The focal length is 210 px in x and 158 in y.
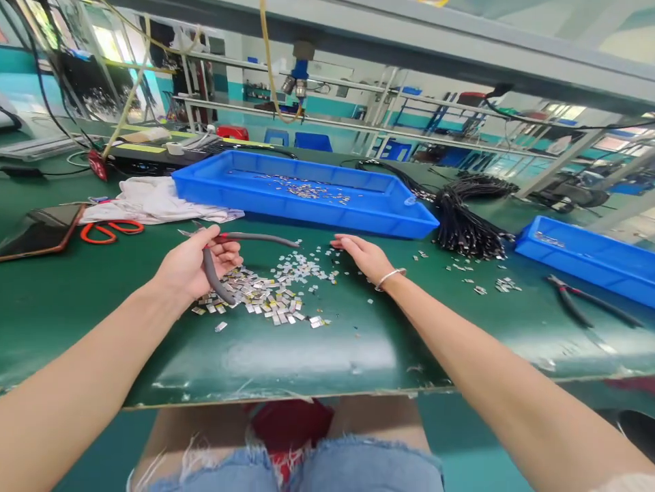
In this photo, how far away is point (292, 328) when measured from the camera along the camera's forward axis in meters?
0.275

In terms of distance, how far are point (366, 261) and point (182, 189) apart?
15.23 inches

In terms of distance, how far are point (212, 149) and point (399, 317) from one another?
3.170 ft

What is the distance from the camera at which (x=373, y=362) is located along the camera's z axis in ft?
0.863

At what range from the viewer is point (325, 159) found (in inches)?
38.35

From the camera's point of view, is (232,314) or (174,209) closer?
(232,314)

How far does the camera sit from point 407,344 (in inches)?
11.67

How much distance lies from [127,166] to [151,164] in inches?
2.08

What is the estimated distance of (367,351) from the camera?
0.273 m

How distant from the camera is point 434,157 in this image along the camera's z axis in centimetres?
419.5

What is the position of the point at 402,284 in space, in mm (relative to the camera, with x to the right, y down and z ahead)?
(107, 73, 315)

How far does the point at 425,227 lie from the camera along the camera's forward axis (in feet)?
1.624

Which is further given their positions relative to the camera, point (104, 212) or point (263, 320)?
point (104, 212)

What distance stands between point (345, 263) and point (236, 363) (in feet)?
0.841

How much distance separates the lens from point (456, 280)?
1.411 feet

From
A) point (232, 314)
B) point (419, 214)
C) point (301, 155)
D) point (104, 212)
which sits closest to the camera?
point (232, 314)

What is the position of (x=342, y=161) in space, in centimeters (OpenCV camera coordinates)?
(6.6, -51.2, 98.7)

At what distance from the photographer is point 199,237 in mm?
251

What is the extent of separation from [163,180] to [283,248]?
30.8cm

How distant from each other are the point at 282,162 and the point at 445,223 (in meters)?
0.538

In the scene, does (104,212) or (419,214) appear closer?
(104,212)

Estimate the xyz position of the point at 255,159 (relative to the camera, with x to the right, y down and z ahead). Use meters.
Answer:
(-0.226, -0.363, 0.658)

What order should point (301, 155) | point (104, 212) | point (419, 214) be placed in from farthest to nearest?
1. point (301, 155)
2. point (419, 214)
3. point (104, 212)
